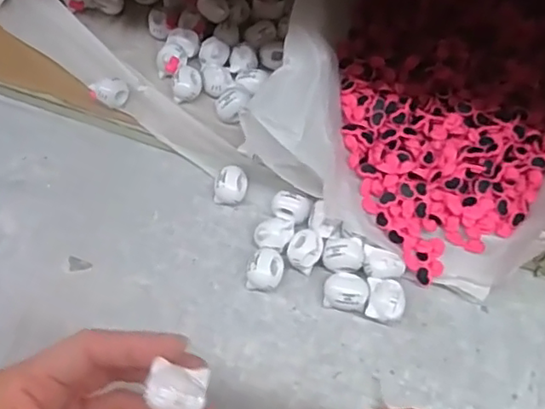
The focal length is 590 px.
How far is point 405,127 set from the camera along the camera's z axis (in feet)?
1.325

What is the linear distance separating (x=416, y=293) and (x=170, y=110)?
0.203 m

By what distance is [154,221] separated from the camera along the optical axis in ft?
1.280

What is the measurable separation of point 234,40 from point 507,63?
0.198 metres

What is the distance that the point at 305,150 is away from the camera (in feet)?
1.124

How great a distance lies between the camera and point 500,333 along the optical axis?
0.382m

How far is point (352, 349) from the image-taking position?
1.200 ft

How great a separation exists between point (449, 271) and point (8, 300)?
27.5cm

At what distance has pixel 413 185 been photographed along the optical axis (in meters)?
0.391

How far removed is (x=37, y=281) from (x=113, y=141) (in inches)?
4.54

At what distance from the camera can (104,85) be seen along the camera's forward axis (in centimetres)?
39.5

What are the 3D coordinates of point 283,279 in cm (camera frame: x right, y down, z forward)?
(0.6, 4.7, 38.2)

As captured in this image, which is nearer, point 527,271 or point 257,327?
point 257,327

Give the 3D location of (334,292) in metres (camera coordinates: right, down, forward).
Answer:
(0.036, 0.052, 0.365)

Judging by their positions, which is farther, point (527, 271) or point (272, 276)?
point (527, 271)

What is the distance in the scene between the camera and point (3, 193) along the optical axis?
389 millimetres

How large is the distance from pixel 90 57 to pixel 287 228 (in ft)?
0.632

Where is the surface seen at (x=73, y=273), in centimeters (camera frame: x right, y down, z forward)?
(-12.6, 4.4, 36.6)

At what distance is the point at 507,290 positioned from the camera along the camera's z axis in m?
0.401

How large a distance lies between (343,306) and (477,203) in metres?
0.110
